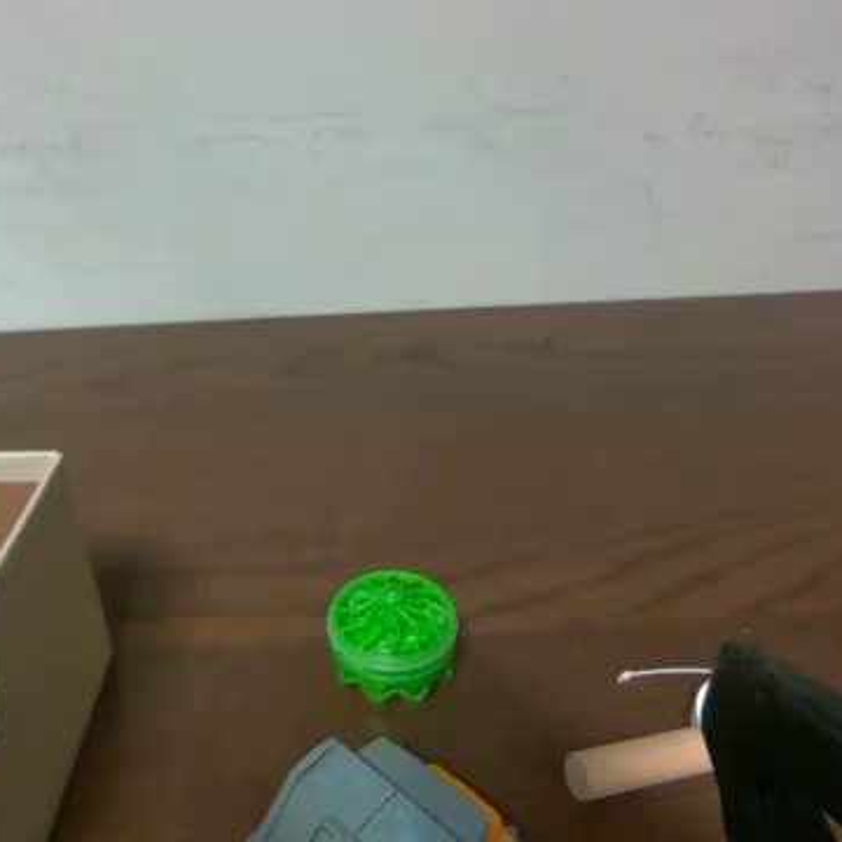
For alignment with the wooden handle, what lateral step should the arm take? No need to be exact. 0.10 meters right.
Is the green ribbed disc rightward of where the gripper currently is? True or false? True.
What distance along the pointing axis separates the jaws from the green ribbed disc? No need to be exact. 0.17 meters.
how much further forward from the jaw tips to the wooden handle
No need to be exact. 0.11 meters.
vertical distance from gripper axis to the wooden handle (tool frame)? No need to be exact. 0.14 meters down.
